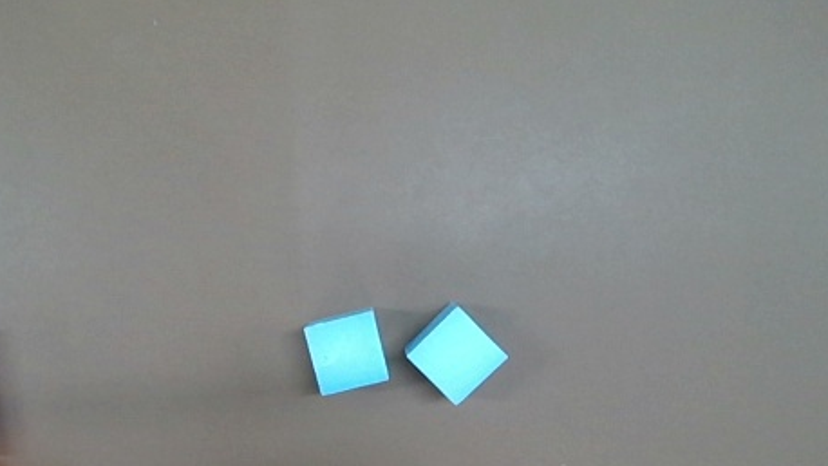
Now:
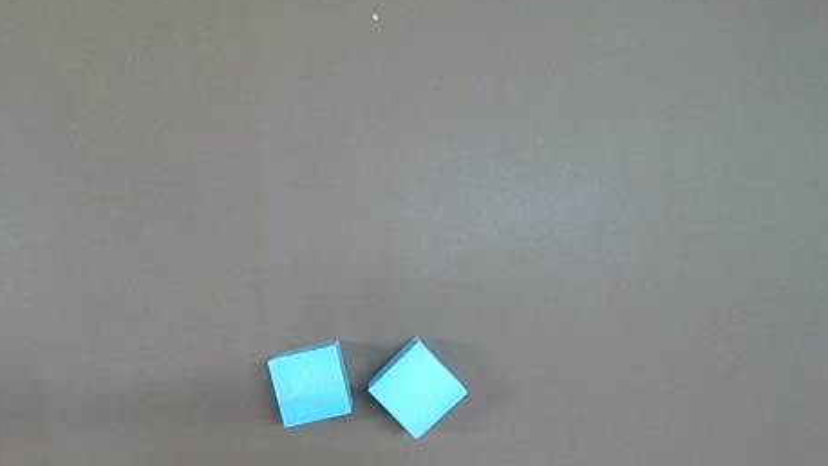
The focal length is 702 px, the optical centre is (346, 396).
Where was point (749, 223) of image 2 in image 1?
[795, 179]
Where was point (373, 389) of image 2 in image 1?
[411, 355]
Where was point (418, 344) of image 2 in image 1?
[456, 309]
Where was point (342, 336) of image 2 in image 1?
[377, 303]
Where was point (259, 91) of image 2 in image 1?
[289, 51]
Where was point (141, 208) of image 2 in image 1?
[170, 175]
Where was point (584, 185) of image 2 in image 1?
[625, 143]
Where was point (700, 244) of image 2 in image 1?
[744, 202]
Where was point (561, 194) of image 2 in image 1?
[600, 152]
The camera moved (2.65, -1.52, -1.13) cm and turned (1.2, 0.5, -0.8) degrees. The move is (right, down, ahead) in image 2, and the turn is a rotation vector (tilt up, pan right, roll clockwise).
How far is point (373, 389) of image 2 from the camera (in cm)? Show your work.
In image 1: (411, 355)
Lens distortion: small
With the camera's turn undone = (411, 355) rotated by (-1.2, -0.5, 0.8) degrees = (405, 371)
Disparity in x = 405 − 373 = 32 px
Pixels from centre = 405 − 346 = 59 px
Depth = (focal length × move right − pixels from centre × move ahead) / disparity = (702 × 2.65 − 59 × (-1.13)) / 32 = (1860.3 − (-66.67)) / 32 = 1926.97 / 32 = 60.2 cm
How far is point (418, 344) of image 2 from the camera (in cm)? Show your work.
In image 1: (456, 309)
Lens distortion: small
With the camera's turn undone = (456, 309) rotated by (-1.2, -0.5, 0.8) degrees = (451, 325)
Disparity in x = 451 − 418 = 33 px
Pixels from centre = 451 − 346 = 105 px
Depth = (focal length × move right − pixels from centre × move ahead) / disparity = (702 × 2.65 − 105 × (-1.13)) / 33 = (1860.3 − (-118.65)) / 33 = 1978.95 / 33 = 60.0 cm
